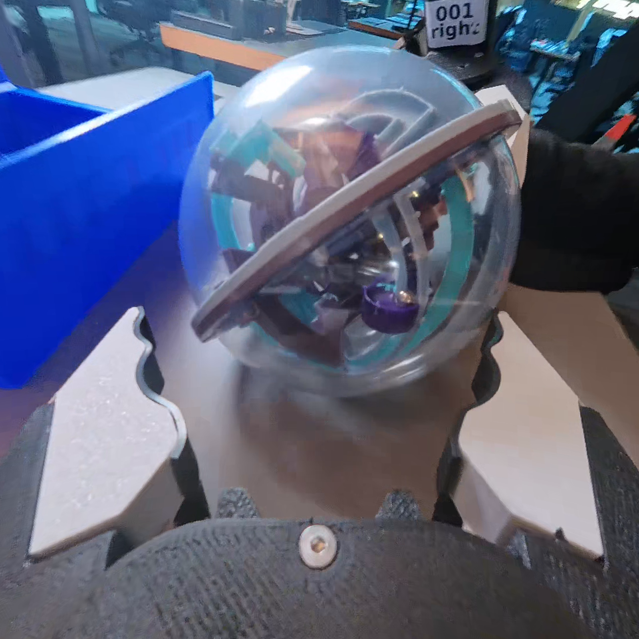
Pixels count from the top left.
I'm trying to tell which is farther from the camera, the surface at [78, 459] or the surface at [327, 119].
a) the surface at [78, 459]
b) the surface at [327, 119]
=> b
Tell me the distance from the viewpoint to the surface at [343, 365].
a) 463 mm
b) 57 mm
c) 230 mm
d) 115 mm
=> d
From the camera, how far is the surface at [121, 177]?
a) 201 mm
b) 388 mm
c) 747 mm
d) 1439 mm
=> a
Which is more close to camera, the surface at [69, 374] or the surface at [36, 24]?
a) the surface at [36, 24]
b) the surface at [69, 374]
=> b
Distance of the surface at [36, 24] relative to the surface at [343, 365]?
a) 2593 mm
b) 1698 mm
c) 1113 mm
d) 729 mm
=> a
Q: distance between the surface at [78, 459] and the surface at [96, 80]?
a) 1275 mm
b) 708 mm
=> b
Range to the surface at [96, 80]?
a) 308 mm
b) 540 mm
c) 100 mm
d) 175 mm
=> b
